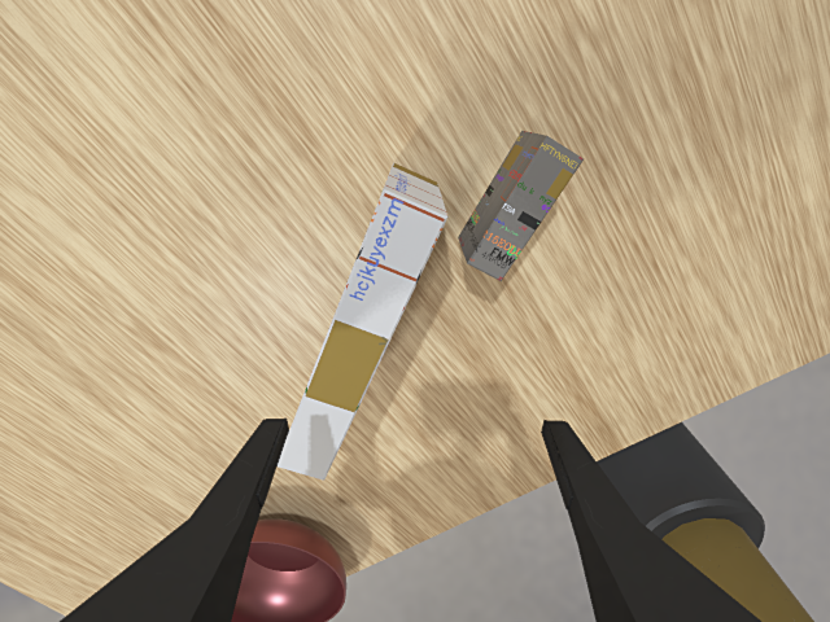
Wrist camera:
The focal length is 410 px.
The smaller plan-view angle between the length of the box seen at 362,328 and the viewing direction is 24°.
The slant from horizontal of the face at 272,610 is 67°.
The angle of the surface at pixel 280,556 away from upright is 90°.
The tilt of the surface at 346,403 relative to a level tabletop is 0°.
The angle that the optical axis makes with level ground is 64°.
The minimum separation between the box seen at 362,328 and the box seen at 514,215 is 2 cm.
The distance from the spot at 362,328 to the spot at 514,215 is 7 cm.
